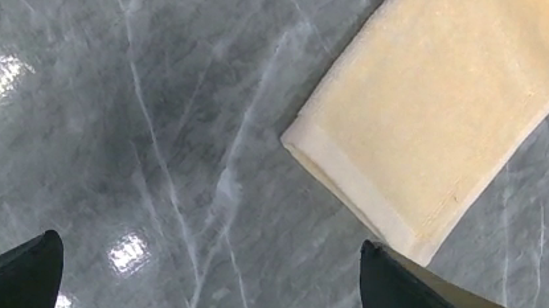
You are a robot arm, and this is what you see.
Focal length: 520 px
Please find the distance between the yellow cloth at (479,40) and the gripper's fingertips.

I estimate 222 millimeters.

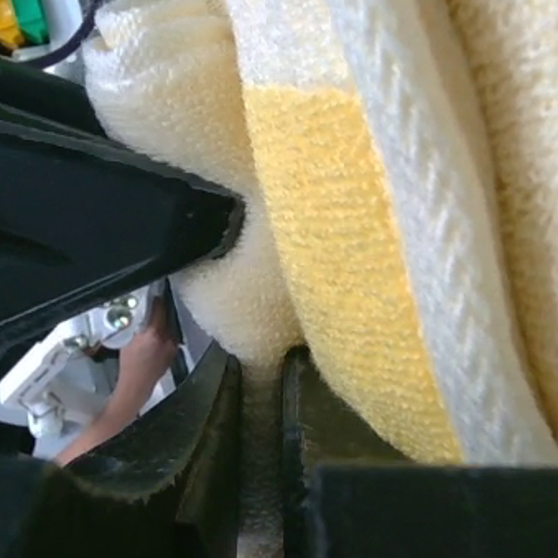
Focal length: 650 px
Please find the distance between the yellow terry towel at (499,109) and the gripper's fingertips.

I estimate 96 millimeters.

